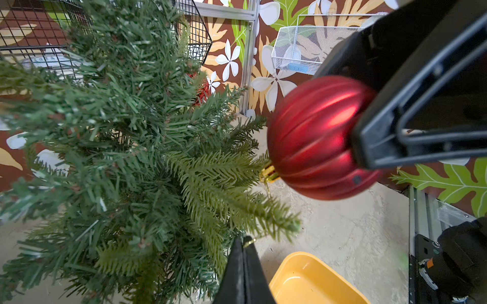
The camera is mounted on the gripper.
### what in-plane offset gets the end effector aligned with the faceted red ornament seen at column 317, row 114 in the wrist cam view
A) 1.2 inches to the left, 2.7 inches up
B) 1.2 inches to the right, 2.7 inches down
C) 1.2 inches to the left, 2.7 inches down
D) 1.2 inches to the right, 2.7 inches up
D

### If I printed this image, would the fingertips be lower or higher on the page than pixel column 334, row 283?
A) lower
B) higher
B

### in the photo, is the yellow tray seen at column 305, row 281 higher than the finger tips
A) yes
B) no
B

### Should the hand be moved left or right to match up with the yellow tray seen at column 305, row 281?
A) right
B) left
A

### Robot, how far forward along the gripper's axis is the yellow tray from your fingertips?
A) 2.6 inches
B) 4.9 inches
B

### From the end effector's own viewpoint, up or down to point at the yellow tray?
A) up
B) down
B

